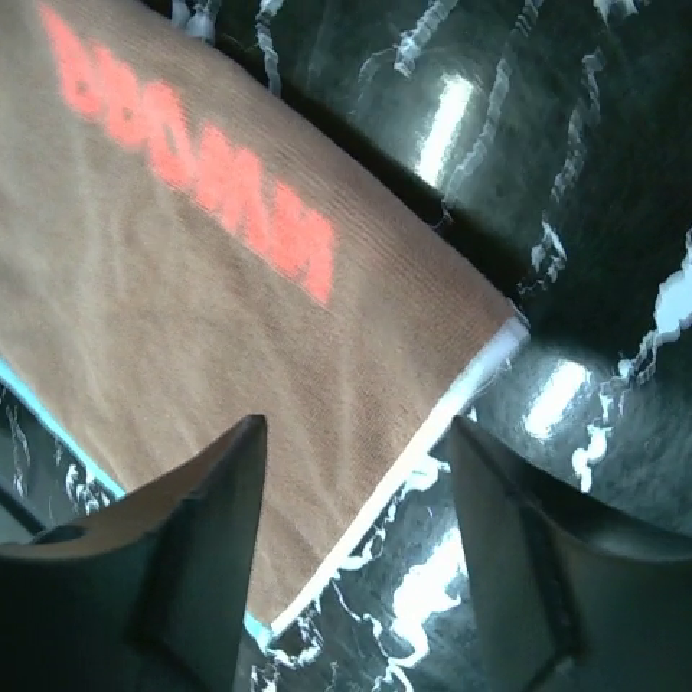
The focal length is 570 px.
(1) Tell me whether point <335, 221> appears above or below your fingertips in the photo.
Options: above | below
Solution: above
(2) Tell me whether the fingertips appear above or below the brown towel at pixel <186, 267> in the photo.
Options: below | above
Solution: below
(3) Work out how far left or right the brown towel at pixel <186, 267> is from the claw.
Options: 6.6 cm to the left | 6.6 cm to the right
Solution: 6.6 cm to the left
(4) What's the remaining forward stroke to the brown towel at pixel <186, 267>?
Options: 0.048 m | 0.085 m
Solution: 0.085 m
